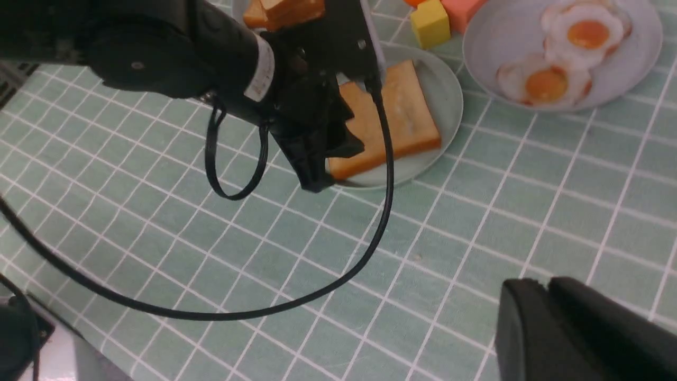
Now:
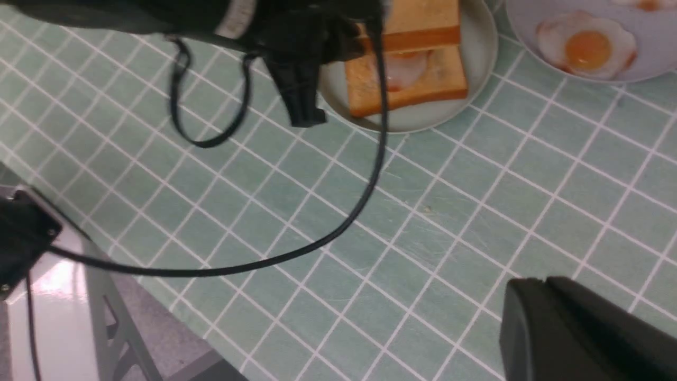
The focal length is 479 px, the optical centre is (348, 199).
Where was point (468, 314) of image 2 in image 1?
[476, 359]
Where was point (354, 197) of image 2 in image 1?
[344, 256]
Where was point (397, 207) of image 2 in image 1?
[388, 259]
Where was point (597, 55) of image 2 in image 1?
[557, 92]
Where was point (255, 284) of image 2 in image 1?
[250, 361]
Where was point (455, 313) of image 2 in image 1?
[461, 361]
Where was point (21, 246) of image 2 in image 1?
[12, 348]
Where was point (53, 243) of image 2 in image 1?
[44, 345]
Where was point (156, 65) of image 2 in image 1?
[149, 162]
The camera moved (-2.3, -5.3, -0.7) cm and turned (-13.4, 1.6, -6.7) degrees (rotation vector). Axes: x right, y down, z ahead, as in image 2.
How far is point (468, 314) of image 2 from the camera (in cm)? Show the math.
Same point in image 1: (476, 359)
Lens distortion: small
Corrected for the turn = (476, 359) rotated by (13.4, -1.6, 6.7) degrees = (444, 253)
Disparity in y = 253 - 314 = -61 px
Pixels from centre = 253 - 199 = 54 px
Depth = (focal length * move down - pixels from centre * move ahead) / disparity = (479 * (-5.3) - 54 * (-0.7)) / (-61) = (-2538.7 - (-37.8)) / (-61) = -2500.9 / (-61) = 41.0 cm
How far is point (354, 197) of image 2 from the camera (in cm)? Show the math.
Same point in image 1: (344, 256)
Lens distortion: small
Corrected for the turn = (344, 256) rotated by (13.4, -1.6, 6.7) degrees = (331, 142)
Disparity in y = 142 - 197 = -55 px
Pixels from centre = 142 - 199 = -57 px
Depth = (focal length * move down - pixels from centre * move ahead) / disparity = (479 * (-5.3) - (-57) * (-0.7)) / (-55) = (-2538.7 - 39.9) / (-55) = -2578.6 / (-55) = 46.9 cm
